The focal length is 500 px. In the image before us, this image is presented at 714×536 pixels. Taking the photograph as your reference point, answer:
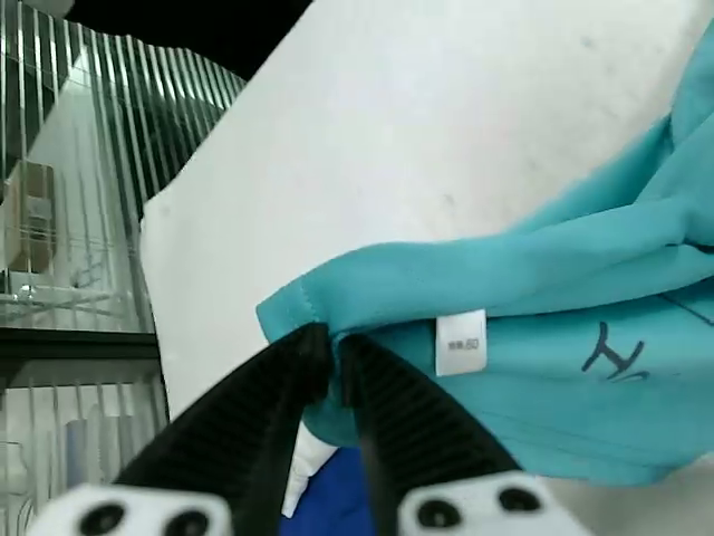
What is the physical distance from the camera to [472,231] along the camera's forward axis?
348mm

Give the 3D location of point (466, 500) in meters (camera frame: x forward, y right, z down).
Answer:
(0.074, 0.016, 0.034)

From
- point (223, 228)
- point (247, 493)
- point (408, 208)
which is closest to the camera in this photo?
point (247, 493)

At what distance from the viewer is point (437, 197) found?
1.211 ft

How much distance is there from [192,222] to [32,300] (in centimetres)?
25.9

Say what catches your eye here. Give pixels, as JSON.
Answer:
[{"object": "white care tag", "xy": [461, 342]}, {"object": "teal shirt", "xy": [559, 335]}]

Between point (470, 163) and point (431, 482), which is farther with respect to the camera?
point (470, 163)

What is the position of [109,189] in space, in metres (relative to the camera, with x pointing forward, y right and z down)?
(0.831, -0.405, -0.128)

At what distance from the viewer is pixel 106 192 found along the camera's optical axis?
824 millimetres

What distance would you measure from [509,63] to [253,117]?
287mm

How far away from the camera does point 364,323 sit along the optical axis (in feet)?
0.444

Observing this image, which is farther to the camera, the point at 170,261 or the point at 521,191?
the point at 170,261

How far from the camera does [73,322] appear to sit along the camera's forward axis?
676 millimetres

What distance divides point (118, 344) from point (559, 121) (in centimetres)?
55.9

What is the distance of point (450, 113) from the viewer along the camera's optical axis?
371mm

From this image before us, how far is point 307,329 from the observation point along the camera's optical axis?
130mm

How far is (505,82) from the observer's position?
0.345 m

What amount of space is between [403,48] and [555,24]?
124mm
